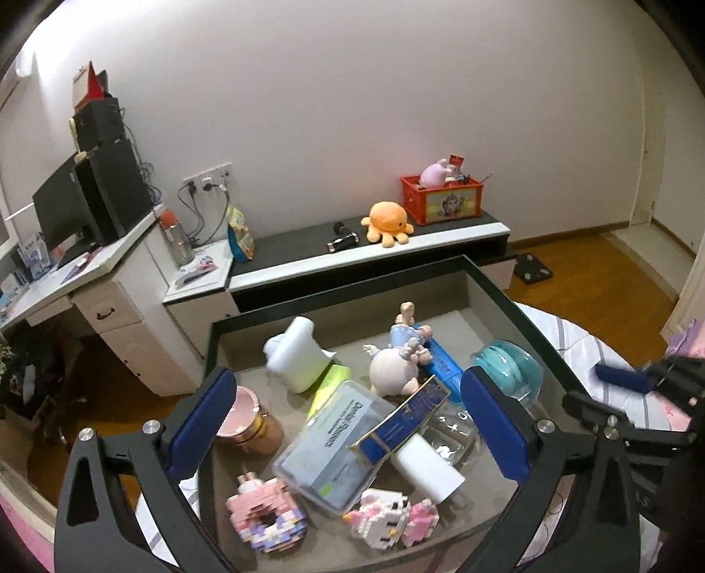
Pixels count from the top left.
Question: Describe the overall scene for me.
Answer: A gripper with blue pads reaches over a dark-rimmed tray full of small items, including block-built toys, figurines and a clear plastic case. Behind it is a room with a wooden floor, a plain pale wall and a low cabinet holding a plush and a red crate. A desk with a monitor stands on the left.

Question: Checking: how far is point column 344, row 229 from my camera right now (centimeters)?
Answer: 105.6

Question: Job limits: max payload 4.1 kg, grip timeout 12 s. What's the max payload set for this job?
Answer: 4.1 kg

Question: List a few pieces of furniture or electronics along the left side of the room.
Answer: White desk with drawers, monitor, black boxy units

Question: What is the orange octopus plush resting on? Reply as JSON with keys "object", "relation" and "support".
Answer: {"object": "orange octopus plush", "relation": "on", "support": "low dark-topped cabinet"}

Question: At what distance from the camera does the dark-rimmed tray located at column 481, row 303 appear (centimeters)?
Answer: 25.8

